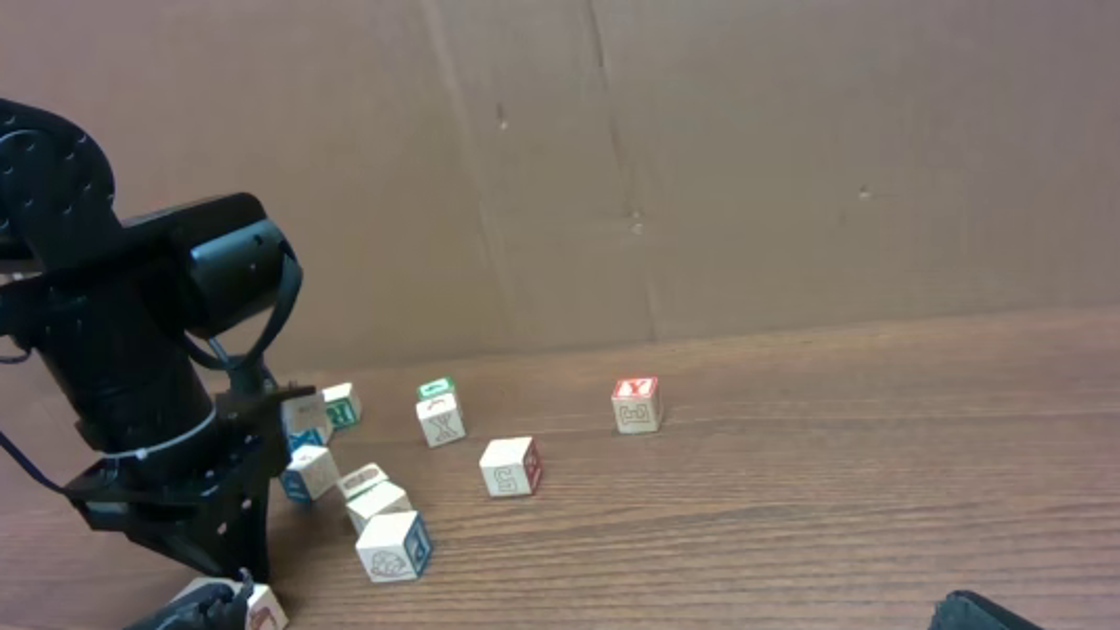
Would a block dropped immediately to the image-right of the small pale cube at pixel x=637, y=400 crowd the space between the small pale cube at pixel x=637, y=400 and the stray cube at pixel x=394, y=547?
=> no
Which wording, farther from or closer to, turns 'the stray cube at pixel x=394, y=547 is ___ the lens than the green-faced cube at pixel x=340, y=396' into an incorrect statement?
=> farther from
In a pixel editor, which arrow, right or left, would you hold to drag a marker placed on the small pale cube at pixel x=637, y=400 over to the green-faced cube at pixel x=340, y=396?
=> left
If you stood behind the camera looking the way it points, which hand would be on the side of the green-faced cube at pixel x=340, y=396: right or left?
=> left
